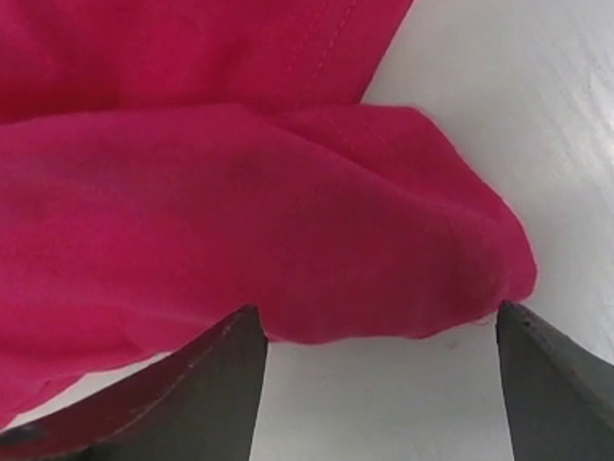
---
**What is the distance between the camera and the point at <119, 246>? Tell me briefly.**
The camera is 17.0 centimeters from the point at <119, 246>.

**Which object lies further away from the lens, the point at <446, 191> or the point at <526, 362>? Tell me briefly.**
Farther: the point at <446, 191>

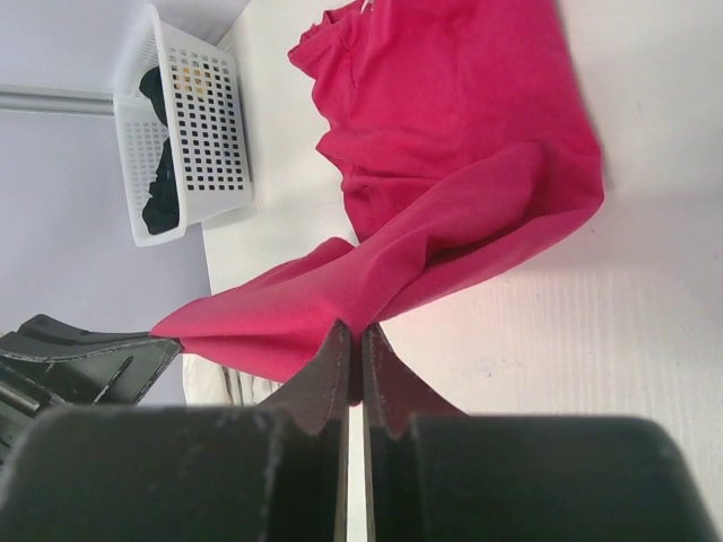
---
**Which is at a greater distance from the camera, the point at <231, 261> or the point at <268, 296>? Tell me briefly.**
The farther one is the point at <231, 261>.

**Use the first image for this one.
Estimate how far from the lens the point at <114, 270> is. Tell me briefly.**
Around 17.1 centimeters.

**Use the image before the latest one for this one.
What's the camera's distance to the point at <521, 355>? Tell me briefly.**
The depth is 12.0 centimeters.

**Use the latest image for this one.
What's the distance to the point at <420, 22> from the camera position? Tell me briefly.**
Approximately 29.0 centimeters.

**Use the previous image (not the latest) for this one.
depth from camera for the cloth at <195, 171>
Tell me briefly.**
It's 14.8 centimeters away.

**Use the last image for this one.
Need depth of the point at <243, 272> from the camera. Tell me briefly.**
The point at <243, 272> sits about 66.0 centimeters away.

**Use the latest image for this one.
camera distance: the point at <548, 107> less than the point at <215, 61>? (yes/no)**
Yes

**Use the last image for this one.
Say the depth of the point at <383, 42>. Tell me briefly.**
Its depth is about 31.2 centimeters.

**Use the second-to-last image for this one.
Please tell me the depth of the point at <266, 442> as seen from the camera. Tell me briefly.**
About 18.8 centimeters.

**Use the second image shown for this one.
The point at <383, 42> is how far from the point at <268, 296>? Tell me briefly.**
It's about 21.7 centimeters.

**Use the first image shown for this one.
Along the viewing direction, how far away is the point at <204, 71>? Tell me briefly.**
It's 17.0 centimeters away.

